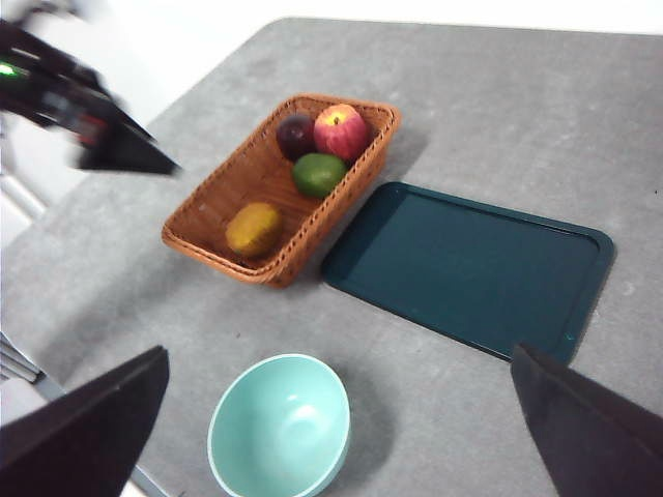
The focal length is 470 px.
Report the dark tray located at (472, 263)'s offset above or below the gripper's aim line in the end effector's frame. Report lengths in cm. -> down 11.7 cm
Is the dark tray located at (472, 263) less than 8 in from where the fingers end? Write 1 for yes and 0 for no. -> 0
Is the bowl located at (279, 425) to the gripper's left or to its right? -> left
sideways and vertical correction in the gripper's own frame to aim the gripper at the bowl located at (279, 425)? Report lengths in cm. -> left 5.6 cm / down 23.3 cm
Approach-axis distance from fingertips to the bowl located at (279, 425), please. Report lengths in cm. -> 23.4 cm
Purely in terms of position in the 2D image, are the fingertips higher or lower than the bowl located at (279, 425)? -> higher
